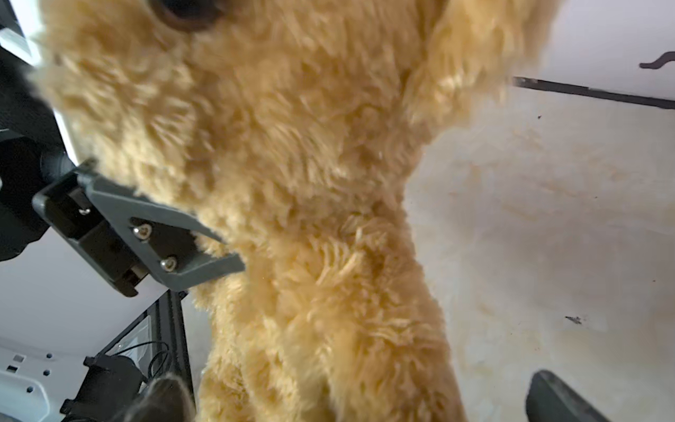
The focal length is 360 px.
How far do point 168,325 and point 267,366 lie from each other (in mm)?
645

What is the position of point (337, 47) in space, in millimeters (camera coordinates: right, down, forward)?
(0, -35, 78)

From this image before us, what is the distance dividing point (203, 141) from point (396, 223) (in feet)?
0.201

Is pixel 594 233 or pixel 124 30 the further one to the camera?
pixel 594 233

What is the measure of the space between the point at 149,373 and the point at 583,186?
0.673 metres

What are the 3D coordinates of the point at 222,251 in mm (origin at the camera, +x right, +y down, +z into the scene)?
(-51, 16, 164)

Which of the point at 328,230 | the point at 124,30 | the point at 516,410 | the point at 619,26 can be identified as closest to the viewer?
the point at 124,30

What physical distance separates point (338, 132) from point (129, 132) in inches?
1.94

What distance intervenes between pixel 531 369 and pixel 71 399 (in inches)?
18.82

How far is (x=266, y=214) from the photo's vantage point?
4.01 inches

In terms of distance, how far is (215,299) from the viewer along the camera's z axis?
0.602 ft

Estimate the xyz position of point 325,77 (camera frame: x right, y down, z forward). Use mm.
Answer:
(-3, -29, 82)

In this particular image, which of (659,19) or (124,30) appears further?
(659,19)

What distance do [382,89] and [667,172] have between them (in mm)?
460

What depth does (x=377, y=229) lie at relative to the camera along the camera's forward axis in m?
0.110

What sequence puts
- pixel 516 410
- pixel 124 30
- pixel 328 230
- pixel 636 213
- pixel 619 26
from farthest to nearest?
pixel 619 26 > pixel 636 213 > pixel 516 410 > pixel 328 230 > pixel 124 30

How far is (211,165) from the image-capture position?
0.303 ft

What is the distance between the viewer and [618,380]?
0.295 metres

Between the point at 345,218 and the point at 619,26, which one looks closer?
the point at 345,218

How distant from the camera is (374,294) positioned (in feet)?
0.327

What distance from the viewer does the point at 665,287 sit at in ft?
1.036

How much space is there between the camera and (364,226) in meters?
0.109

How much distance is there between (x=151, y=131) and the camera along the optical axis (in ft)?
0.278
